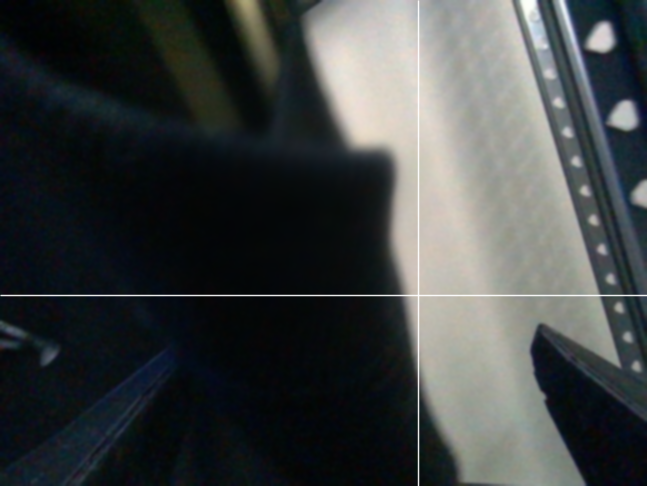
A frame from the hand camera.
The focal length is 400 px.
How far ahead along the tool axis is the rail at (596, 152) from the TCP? 0.19m.
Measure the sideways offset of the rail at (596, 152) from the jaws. Right 0.17m.
